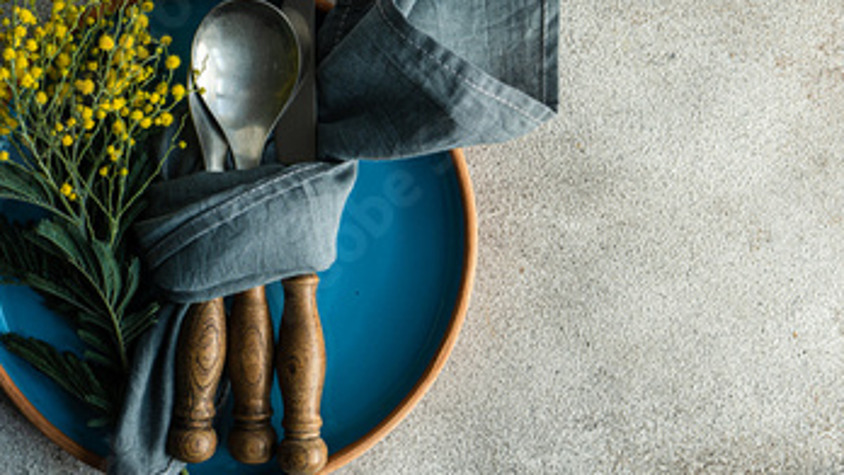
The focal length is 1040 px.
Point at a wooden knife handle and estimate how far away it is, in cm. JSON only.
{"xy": [301, 379], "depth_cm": 47.3}
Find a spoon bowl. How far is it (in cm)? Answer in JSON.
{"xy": [246, 71], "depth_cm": 49.3}
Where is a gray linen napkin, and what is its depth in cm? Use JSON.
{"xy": [374, 105], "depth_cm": 49.1}
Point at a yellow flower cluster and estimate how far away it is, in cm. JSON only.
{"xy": [64, 71], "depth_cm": 44.7}
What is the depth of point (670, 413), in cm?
55.8
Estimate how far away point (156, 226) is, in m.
0.468
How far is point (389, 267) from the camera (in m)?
0.523
